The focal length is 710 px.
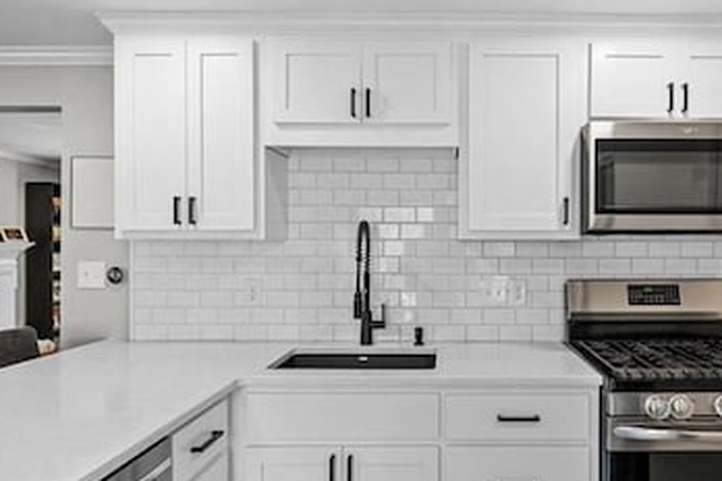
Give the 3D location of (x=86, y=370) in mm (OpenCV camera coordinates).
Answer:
(-920, 442, 2557)

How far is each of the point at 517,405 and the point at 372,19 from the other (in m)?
1.54

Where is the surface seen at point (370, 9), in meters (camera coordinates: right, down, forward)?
(0.04, -0.87, 2.71)

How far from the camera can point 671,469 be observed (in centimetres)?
222

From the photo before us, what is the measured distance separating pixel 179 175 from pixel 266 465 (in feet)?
3.87

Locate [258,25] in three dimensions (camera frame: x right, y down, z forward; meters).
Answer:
(-0.39, -0.83, 2.87)

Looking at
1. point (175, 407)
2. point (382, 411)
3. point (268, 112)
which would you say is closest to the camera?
point (175, 407)

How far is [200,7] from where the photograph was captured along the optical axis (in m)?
2.80

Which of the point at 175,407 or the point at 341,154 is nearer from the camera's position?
the point at 175,407

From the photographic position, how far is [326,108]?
283cm

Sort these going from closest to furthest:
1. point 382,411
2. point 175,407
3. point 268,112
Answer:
point 175,407 < point 382,411 < point 268,112

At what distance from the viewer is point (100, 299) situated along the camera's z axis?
3.44m

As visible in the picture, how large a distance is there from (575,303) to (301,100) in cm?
140

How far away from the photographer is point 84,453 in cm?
156

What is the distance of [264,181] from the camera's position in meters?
2.89

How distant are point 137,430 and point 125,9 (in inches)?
69.2

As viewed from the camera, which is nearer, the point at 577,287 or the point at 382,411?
the point at 382,411

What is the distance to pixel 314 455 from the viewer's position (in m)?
2.45

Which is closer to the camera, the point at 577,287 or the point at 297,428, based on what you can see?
the point at 297,428

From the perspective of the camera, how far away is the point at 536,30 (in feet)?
9.01

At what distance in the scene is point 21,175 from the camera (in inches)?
350

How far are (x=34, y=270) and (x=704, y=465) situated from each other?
27.4ft

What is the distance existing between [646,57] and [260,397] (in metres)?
1.93
